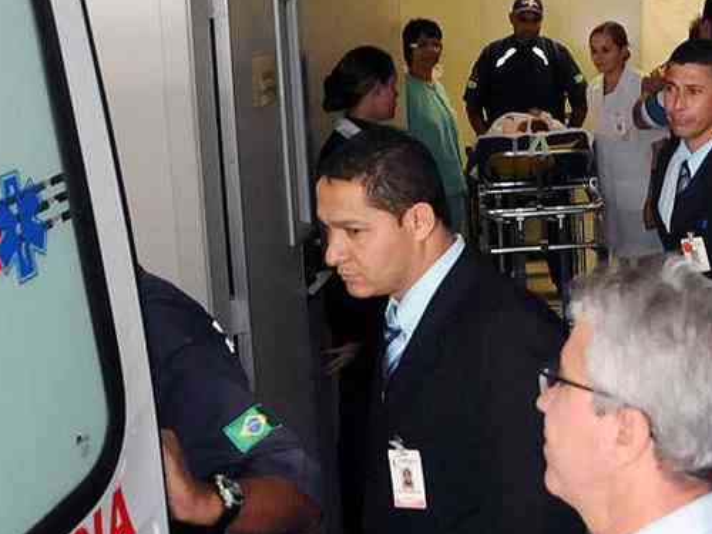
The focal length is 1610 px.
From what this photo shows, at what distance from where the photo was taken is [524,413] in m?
2.93

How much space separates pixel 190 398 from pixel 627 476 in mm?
825

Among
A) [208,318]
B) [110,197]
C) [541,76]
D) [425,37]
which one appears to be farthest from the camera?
[541,76]

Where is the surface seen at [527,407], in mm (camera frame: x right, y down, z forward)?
(312, 256, 2924)

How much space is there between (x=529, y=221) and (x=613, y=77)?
7.36ft

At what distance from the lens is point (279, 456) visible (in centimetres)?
260

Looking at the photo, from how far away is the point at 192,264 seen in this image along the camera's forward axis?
3698 mm

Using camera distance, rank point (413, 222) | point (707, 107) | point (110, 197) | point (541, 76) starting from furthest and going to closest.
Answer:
point (541, 76) > point (707, 107) > point (413, 222) > point (110, 197)

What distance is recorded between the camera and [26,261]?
1633 millimetres

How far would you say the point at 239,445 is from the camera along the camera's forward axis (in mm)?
2565

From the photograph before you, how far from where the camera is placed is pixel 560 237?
976 cm

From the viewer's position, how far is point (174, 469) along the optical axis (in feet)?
7.20

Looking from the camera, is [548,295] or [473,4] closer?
[548,295]

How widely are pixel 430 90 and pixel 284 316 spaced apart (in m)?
5.32

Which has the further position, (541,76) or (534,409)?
(541,76)

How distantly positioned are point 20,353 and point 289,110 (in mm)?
3440

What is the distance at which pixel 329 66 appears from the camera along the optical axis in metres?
7.23

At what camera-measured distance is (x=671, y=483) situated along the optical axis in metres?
1.97

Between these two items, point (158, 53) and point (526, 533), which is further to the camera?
point (158, 53)

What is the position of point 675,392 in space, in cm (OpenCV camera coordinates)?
(38, 15, 192)

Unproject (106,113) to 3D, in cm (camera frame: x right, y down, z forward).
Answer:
(-30, -18, 192)

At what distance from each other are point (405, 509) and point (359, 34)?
6.20 m

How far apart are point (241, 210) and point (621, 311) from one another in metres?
2.09
